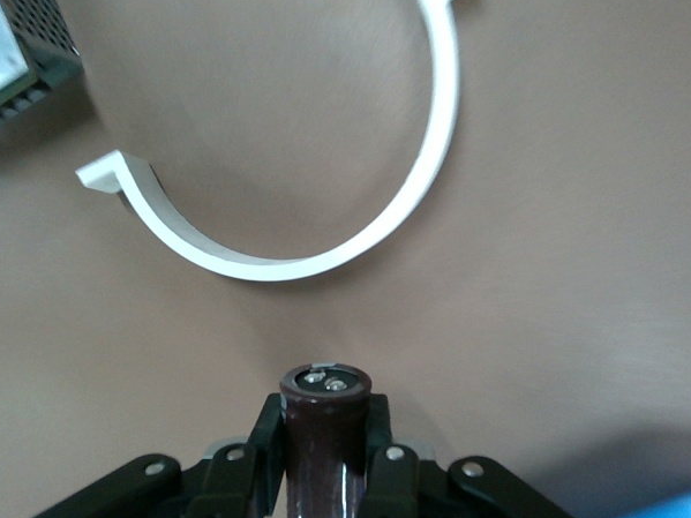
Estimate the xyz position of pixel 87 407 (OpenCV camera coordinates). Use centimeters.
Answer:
(-14.9, 8.6, 25.7)

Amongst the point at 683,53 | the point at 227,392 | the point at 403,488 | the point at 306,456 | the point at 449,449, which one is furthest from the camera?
the point at 227,392

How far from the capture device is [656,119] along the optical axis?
0.584 ft

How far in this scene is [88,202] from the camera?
9.57 inches

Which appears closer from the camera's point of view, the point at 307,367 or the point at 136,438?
the point at 307,367

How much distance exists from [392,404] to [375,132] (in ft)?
0.42

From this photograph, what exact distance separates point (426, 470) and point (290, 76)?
0.580 feet

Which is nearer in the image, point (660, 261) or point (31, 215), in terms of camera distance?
point (660, 261)

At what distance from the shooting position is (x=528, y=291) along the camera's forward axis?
0.20 meters

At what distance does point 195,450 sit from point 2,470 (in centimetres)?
13.6

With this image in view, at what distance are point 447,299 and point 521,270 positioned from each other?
3.5cm

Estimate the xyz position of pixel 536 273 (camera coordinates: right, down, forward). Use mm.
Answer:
(84, 7, 194)

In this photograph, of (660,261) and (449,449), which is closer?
(660,261)

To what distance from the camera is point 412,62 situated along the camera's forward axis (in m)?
0.20

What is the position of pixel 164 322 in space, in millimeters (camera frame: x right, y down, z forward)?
(-97, 34, 240)

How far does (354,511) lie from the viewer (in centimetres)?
14.3

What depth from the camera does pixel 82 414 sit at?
0.847ft

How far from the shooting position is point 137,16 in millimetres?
227

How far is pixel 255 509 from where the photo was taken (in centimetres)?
10.4

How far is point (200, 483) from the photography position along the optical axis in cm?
11.2

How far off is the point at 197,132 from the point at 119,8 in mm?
75

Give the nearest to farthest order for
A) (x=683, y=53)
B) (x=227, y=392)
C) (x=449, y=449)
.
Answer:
(x=683, y=53) < (x=449, y=449) < (x=227, y=392)

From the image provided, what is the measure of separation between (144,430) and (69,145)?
16.1cm
